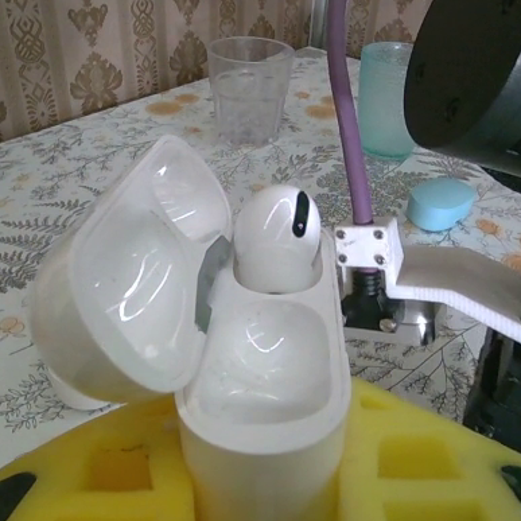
The width across the light-blue pebble seen at (439, 205) works out to 5.0 cm.
The camera sees the charging case seen at (267, 400) at a depth of 6.3 cm.
